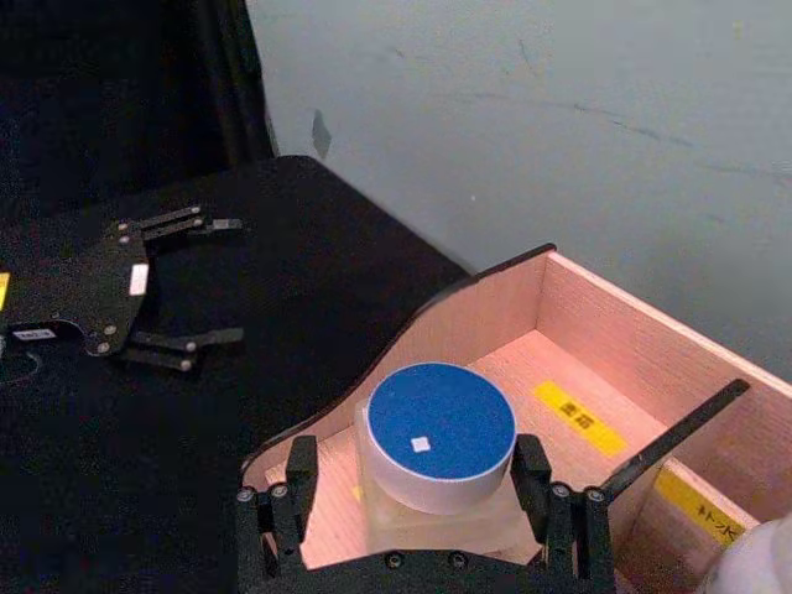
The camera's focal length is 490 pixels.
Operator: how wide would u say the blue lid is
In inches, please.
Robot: 1.8
